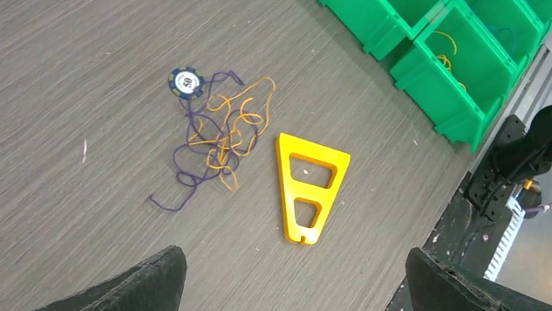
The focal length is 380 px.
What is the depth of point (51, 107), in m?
0.372
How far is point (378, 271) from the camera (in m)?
0.486
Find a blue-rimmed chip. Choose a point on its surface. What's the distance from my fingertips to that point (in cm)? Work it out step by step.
Where the fingertips would meet: at (300, 254), depth ~ 14.9 cm
Blue-rimmed chip: at (187, 80), depth ~ 43.1 cm
Forward = object depth - fingertip depth = 43.1 - 14.9 = 28.2 cm
Right of the fingertips ~ -13.6 cm
Down from the fingertips ~ -16.4 cm
Total distance = sqrt(forward**2 + right**2 + down**2) = sqrt(28.2**2 + (-13.6)**2 + (-16.4)**2) = 35.3 cm
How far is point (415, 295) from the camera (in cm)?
13.9
